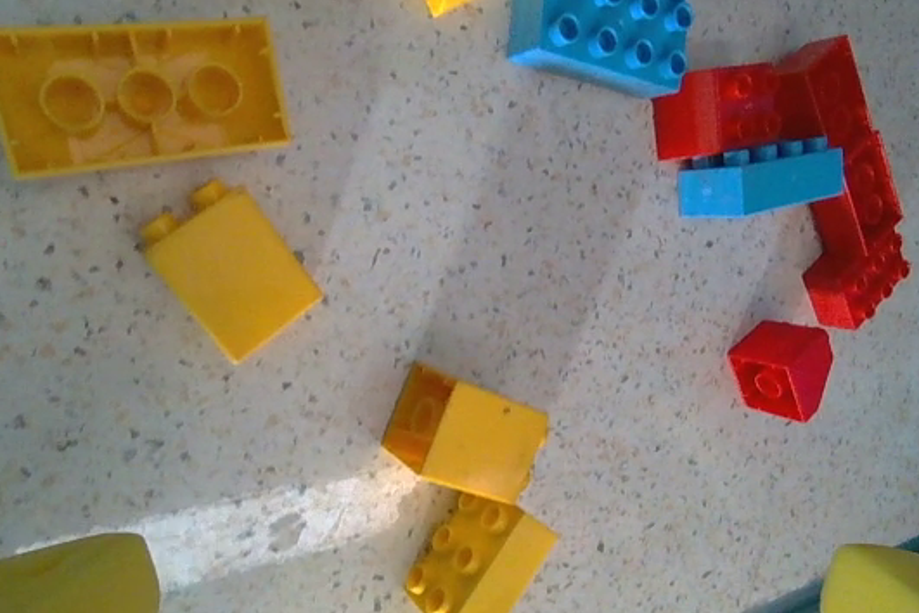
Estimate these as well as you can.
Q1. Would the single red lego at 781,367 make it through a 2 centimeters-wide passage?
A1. no

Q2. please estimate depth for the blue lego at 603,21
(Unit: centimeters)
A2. 22.4 centimeters

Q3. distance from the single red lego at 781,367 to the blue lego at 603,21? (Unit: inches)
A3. 6.3 inches

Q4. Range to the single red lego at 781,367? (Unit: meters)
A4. 0.285 meters

